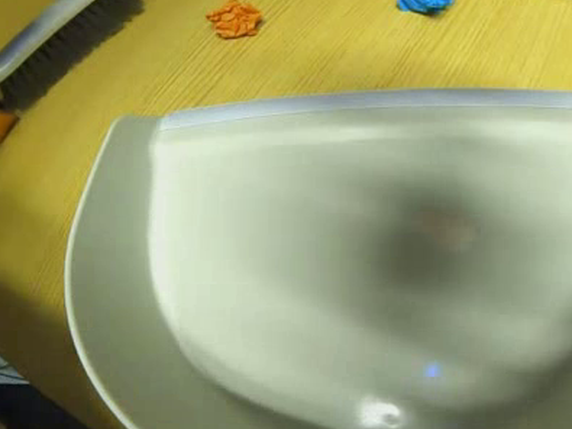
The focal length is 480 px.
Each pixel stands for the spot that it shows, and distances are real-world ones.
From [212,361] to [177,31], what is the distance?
0.286 m

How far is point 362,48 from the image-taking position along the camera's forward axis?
0.929 feet

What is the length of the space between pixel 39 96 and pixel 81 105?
2.22 inches

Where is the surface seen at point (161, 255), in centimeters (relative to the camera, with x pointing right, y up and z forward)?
(-4.8, -1.7, 17.2)

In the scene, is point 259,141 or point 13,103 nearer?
point 259,141

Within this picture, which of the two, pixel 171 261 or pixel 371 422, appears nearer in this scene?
pixel 371 422

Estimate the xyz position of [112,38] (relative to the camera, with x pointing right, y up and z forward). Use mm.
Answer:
(-153, 167, 345)

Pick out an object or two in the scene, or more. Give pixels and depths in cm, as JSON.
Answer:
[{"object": "dustpan", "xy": [388, 280], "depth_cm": 14.7}]

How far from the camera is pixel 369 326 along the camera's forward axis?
0.144m

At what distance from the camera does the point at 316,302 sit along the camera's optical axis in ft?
0.496

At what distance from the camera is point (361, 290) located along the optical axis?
0.488 feet

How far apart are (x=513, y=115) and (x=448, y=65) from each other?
0.135 m

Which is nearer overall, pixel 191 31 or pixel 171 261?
pixel 171 261

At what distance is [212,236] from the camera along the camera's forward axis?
0.169 m

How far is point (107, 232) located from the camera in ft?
0.526

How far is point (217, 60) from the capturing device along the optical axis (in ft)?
0.997

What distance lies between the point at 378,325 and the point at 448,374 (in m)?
0.029

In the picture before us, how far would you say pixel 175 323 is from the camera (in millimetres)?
161
